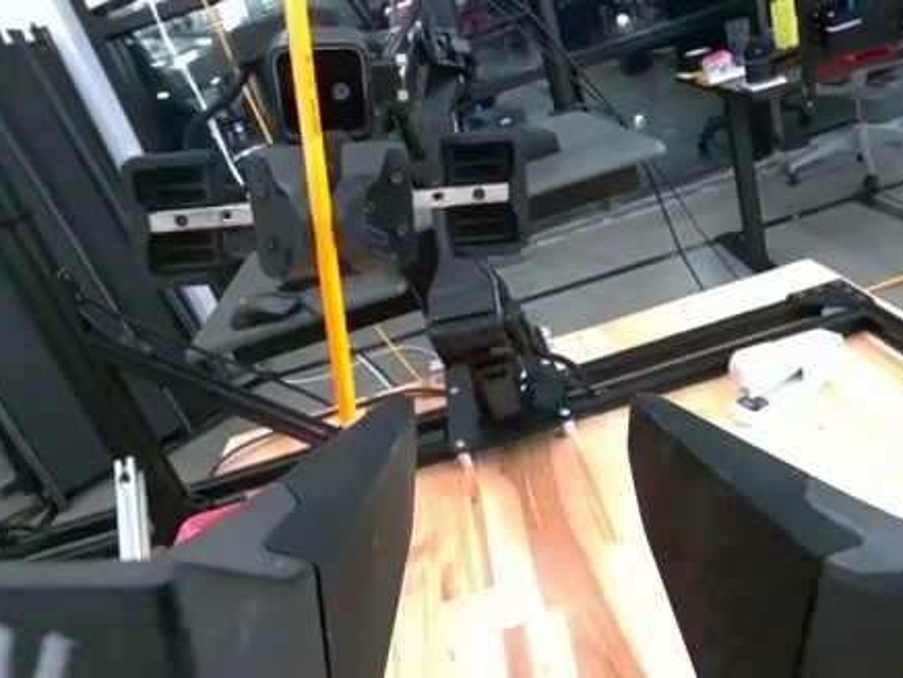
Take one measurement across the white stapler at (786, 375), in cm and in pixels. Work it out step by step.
Actual size ≈ 5.6 cm
Endpoints: (771, 342), (797, 399)
Size in pixels = √((797 - 771)² + (399 - 342)²) = 63 px
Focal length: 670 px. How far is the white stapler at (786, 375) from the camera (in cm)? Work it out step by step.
Distance = focal length · actual size / size in pixels = 670 · 5.6 / 63 = 59.6 cm
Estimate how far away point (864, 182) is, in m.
3.210
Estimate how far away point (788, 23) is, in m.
2.520
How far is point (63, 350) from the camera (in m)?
0.602
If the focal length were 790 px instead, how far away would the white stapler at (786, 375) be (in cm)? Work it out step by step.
Distance = focal length · actual size / size in pixels = 790 · 5.6 / 63 = 70.2 cm
